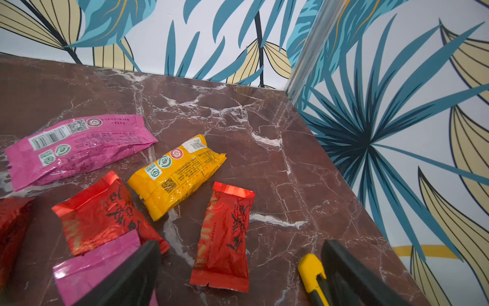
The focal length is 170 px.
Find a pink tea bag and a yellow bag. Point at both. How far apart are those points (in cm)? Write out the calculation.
Pink tea bag: at (82, 143), depth ≈ 19.3 cm
Yellow bag: at (163, 183), depth ≈ 19.2 cm
Gap in the image plane ≈ 10.0 cm
Depth gap = 19.3 − 19.2 = 0.1 cm
Total distance = √(gap in the image plane² + depth gap²) = √(10.0² + 0.1²) = 10.0 cm
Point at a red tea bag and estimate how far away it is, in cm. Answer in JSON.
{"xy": [219, 270], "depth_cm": 16.4}
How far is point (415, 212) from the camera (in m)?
0.280
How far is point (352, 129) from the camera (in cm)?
37.7
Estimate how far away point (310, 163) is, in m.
0.330
